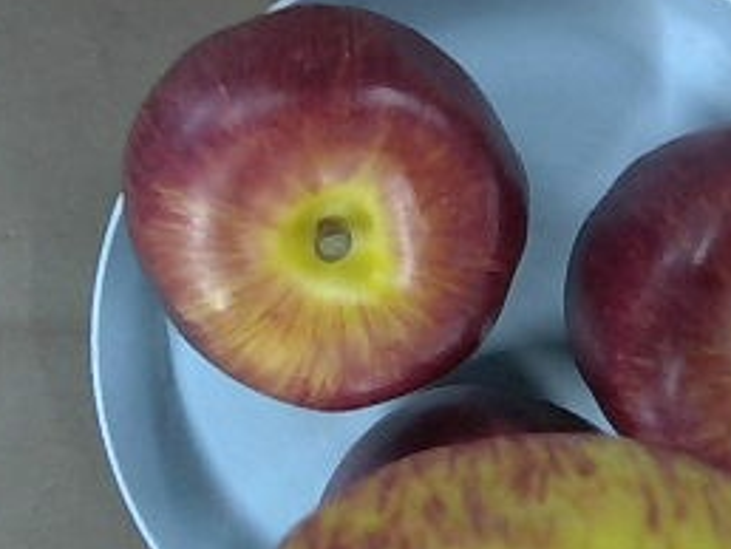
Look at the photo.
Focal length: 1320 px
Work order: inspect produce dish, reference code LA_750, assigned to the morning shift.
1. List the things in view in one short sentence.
Several red and yellow apple-like fruits are in a pale blue dish on a brownish surface.
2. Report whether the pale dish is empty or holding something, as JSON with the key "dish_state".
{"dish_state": "holding something"}
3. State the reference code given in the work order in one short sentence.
The reference code is LA_750.
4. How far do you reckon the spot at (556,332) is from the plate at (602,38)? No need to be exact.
66 millimetres
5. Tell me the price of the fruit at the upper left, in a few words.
Can't tell from the photo.
